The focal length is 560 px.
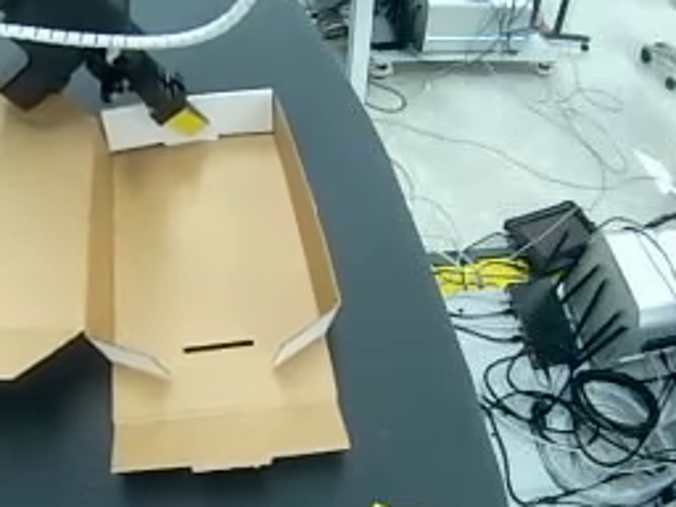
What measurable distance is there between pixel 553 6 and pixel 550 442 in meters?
1.992

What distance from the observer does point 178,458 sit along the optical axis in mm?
284

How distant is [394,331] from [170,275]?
0.162 meters

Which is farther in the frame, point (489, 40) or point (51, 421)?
point (489, 40)

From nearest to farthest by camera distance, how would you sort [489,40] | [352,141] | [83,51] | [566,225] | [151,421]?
1. [151,421]
2. [83,51]
3. [352,141]
4. [566,225]
5. [489,40]

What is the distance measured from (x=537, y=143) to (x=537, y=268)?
0.586m

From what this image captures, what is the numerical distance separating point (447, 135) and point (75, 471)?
61.28 inches

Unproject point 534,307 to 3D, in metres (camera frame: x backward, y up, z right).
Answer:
(-1.210, -0.107, 0.455)

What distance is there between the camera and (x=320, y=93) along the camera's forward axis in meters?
0.548

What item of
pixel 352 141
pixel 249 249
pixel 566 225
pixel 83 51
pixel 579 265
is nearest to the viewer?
pixel 83 51

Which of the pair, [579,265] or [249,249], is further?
[579,265]

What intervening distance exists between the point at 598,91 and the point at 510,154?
0.710m

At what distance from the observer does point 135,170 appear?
1.391ft

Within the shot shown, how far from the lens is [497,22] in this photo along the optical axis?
1755mm

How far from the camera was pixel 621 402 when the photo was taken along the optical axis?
1083mm

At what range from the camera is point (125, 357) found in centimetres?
30.9

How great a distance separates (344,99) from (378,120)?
1.175m

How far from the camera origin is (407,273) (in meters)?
0.422

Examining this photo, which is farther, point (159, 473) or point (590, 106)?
point (590, 106)

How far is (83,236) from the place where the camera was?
322mm

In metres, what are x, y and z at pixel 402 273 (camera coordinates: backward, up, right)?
(-0.421, -0.014, 0.049)

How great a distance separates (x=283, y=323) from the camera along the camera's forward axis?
358 mm

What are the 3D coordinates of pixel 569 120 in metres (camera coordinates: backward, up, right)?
(-1.841, 0.481, 0.854)
